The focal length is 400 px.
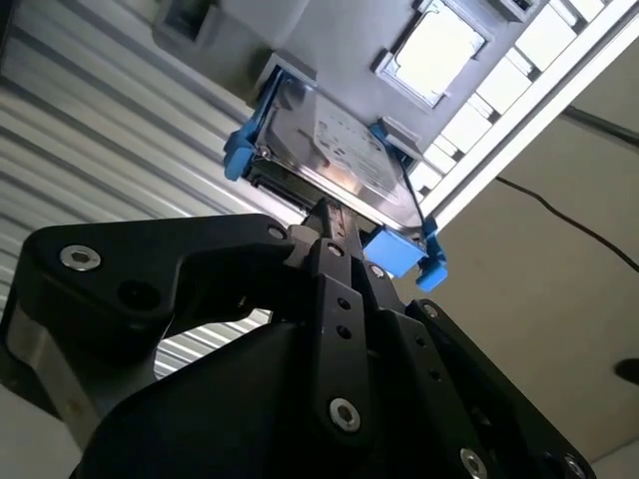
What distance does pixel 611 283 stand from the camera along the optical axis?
1488mm

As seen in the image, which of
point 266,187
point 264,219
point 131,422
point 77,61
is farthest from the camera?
point 77,61

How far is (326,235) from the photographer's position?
138 millimetres

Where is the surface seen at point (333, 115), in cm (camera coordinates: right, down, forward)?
(1.1, -8.1, 26.2)

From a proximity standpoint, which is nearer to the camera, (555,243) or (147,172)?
(147,172)

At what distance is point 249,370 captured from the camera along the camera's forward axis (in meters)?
0.074

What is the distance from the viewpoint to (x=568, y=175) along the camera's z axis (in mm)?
1230

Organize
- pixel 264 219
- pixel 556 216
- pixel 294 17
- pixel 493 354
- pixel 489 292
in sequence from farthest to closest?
pixel 493 354, pixel 489 292, pixel 556 216, pixel 294 17, pixel 264 219

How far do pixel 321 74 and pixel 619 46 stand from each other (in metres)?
0.218

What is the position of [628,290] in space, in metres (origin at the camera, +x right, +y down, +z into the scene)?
(1.199, 0.206, 1.509)

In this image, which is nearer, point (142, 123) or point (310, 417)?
point (310, 417)

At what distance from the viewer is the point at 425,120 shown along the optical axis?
31.1 cm

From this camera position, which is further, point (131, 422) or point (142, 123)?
point (142, 123)

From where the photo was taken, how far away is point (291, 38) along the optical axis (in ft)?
0.923

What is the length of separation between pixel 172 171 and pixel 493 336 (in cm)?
162.4

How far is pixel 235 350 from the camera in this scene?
0.253 ft

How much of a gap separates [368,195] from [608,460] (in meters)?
3.084

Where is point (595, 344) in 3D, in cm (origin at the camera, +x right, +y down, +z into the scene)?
(120.2, 46.4, 169.3)

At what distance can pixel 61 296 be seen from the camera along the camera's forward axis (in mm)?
66

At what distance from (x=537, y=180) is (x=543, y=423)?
1.331m

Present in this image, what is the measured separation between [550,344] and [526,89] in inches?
67.59

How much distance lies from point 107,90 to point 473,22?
277mm

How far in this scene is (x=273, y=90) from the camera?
0.769 ft
